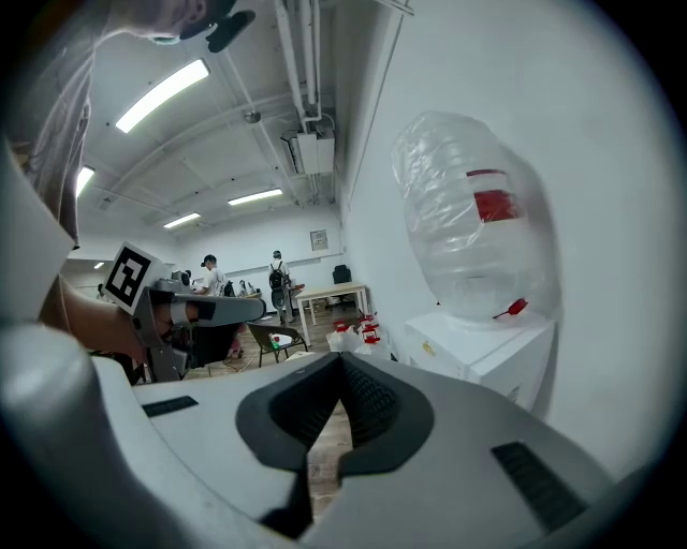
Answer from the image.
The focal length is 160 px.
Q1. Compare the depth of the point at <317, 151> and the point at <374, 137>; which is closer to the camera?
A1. the point at <374, 137>

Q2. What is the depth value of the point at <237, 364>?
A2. about 187 cm

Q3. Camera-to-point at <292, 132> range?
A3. about 188 cm

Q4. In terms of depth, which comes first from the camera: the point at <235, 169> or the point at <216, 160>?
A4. the point at <216, 160>

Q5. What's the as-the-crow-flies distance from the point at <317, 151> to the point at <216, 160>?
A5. about 212 cm

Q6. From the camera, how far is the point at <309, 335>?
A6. about 275 cm

